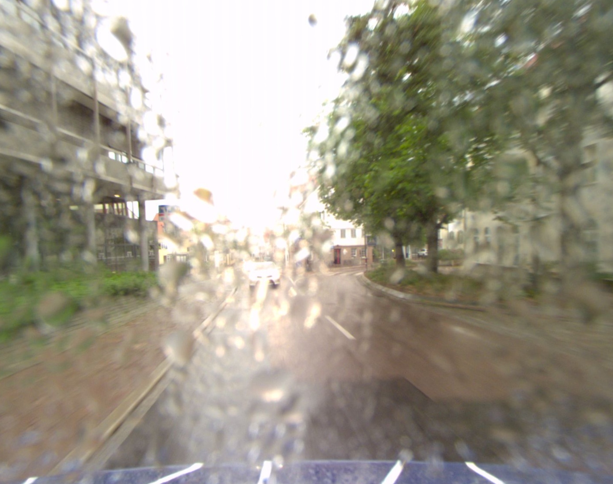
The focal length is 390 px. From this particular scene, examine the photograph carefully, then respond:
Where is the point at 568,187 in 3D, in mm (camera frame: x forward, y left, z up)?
(9827, -5927, 1212)

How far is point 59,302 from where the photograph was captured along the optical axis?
7.57 meters

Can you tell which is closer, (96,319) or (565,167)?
(96,319)

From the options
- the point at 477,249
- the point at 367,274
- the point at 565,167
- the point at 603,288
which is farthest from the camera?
the point at 477,249

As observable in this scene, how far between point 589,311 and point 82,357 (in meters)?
10.2

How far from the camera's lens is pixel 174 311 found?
12373mm

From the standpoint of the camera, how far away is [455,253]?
39.7m

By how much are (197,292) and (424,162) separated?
11.5 metres

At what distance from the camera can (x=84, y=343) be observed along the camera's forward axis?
7313 mm

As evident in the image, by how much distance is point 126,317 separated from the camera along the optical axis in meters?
10.2

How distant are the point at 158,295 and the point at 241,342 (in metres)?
7.29

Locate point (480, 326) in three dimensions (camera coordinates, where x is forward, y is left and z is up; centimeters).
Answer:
(890, -370, -185)

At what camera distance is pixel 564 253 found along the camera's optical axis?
9966 millimetres

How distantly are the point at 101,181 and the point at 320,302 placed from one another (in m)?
11.4

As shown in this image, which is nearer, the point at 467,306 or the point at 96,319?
the point at 96,319

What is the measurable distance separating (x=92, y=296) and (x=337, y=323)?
5.83 meters

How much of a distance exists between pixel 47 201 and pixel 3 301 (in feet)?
42.8

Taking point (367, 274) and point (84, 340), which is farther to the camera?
point (367, 274)

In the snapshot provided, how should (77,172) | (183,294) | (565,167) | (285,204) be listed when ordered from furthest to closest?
1. (285,204)
2. (183,294)
3. (77,172)
4. (565,167)

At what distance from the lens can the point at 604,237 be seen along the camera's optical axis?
17025mm

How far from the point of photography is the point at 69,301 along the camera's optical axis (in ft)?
25.5

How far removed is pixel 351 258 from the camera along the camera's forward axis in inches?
2217

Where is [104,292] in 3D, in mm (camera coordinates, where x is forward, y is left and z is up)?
(9639, 5290, -1322)
